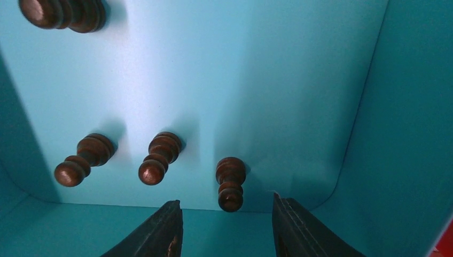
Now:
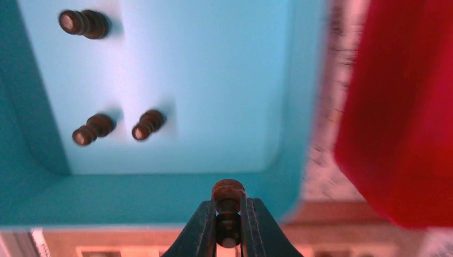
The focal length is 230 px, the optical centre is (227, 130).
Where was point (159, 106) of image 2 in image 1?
[176, 127]
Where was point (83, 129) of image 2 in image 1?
[69, 164]
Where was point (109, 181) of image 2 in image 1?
[108, 218]
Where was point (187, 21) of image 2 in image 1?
[223, 8]
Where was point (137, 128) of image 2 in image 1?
[146, 169]
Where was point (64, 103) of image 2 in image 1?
[47, 118]
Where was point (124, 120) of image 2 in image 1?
[128, 143]
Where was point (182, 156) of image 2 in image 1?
[203, 189]
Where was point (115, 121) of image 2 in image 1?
[115, 143]
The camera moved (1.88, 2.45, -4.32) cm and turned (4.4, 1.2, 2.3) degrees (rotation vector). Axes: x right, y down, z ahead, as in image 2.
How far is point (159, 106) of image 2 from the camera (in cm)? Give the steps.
Same point in image 1: (176, 127)
Lens distortion: small
With the camera's turn undone = (176, 127) rotated by (-4.4, -1.2, -2.3) degrees = (171, 147)
Shift in y = 147 - 106 = 41 px
Pixels from centre = 147 - 130 = 17 px
Depth = (focal length * move down - pixels from centre * move ahead) / shift = (230 * 2.45 - 17 * (-4.32)) / 41 = (563.5 - (-73.44)) / 41 = 636.94 / 41 = 15.5 cm
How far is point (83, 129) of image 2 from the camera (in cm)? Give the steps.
Same point in image 1: (69, 164)
Lens distortion: small
With the camera's turn undone = (69, 164) rotated by (-4.4, -1.2, -2.3) degrees = (61, 190)
Shift in y = 190 - 129 = 61 px
Pixels from centre = 190 - 130 = 60 px
Depth = (focal length * move down - pixels from centre * move ahead) / shift = (230 * 2.45 - 60 * (-4.32)) / 61 = (563.5 - (-259.2)) / 61 = 822.7 / 61 = 13.5 cm
